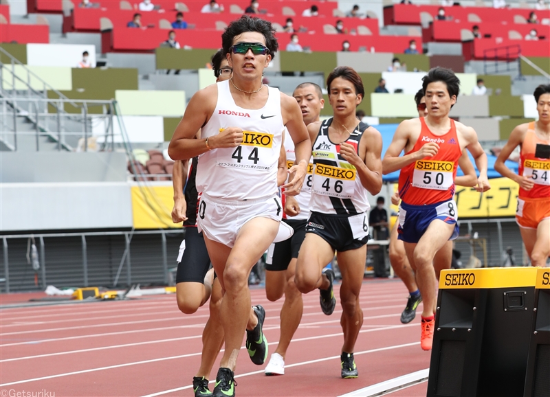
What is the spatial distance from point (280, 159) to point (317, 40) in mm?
46612

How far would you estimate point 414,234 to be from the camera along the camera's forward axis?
1565 cm

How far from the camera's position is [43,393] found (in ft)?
39.1

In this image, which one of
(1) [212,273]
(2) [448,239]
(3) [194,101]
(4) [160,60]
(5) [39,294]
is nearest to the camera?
(3) [194,101]

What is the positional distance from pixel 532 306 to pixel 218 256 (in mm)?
2728

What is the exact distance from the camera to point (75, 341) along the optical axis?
19.4 m

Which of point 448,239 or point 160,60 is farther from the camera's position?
point 160,60

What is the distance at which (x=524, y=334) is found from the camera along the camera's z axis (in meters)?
8.66

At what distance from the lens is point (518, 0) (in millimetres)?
78187

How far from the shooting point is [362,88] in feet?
45.5

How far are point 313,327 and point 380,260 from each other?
22.1 metres

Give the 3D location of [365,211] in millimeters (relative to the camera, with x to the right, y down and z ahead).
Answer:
(723, 107, 13727)

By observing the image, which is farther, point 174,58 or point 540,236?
point 174,58

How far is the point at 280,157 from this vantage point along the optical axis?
11.7 metres

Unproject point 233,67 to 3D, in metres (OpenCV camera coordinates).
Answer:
(-0.26, -0.83, 10.84)

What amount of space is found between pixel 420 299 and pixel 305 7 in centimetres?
4864

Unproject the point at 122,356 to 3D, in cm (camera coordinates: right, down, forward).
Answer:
(-145, 150, 1625)

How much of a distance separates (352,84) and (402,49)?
48249 millimetres

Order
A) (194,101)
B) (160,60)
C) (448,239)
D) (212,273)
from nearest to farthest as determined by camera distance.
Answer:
(194,101) → (212,273) → (448,239) → (160,60)

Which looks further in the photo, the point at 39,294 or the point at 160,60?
the point at 160,60

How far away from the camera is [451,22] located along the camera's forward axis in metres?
65.9

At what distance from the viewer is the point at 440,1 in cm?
7337

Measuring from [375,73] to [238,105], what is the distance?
43344 mm
